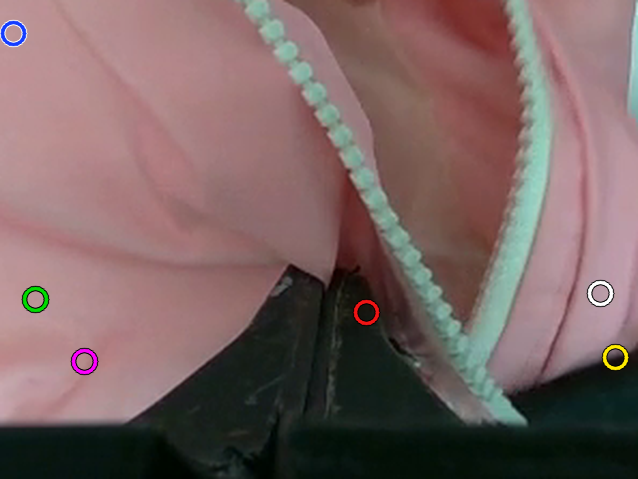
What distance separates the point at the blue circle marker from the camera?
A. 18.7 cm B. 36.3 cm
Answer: A
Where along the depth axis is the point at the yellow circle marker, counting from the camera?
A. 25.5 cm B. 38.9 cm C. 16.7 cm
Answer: C
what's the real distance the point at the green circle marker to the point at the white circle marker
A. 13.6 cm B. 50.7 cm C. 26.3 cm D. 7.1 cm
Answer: A
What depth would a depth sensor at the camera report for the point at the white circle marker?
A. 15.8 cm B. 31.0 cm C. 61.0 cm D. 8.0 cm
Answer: A
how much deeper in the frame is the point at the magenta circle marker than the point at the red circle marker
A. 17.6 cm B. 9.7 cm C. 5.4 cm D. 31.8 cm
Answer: B
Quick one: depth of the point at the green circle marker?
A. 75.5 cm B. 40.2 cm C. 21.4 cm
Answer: C
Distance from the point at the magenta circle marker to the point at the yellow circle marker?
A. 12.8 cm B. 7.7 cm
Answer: A
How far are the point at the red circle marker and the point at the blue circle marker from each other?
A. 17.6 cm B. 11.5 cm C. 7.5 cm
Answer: B
